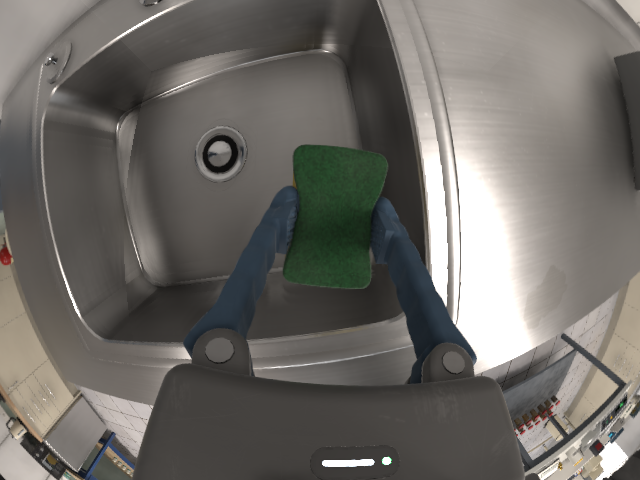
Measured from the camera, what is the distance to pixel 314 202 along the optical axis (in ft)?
0.52

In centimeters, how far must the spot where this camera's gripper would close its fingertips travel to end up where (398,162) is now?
11.2

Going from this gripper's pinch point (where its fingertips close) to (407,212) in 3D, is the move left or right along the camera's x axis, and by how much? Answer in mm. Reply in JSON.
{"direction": "right", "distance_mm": 80}

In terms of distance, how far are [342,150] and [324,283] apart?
3.60 inches

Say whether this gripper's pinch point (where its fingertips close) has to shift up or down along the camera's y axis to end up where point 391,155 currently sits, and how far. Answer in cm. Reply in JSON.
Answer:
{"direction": "up", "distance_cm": 7.2}

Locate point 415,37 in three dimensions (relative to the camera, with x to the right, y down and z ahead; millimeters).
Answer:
(89, -188, 166)

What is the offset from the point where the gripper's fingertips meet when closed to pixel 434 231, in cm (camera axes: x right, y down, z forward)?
(9.4, 1.2, 3.4)

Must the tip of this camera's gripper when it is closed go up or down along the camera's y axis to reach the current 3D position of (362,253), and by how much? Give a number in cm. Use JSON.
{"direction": "down", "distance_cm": 2.8}

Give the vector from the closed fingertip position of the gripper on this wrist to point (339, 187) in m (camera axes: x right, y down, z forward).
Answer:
(0.003, -0.015, -0.016)

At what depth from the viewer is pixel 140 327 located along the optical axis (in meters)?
0.27

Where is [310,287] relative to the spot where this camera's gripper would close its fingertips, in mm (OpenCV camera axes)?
(-22, 83, 154)

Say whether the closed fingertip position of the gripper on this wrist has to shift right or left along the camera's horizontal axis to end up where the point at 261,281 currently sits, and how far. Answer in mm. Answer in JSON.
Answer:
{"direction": "left", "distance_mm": 37}

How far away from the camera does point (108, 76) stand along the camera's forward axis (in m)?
0.21

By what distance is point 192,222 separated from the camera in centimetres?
37.7

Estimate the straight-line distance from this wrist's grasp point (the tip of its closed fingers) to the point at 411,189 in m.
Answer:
0.10

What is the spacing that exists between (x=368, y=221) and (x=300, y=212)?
0.147 ft

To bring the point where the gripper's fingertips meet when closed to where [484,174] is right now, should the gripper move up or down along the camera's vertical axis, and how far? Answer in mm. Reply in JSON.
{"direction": "up", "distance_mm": 44}

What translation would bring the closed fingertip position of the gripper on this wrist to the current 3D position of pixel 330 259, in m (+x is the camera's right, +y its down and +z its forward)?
(-0.002, 0.033, -0.006)

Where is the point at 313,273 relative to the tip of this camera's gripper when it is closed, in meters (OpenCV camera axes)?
(-0.014, 0.042, -0.004)

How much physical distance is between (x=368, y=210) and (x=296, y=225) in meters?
0.05
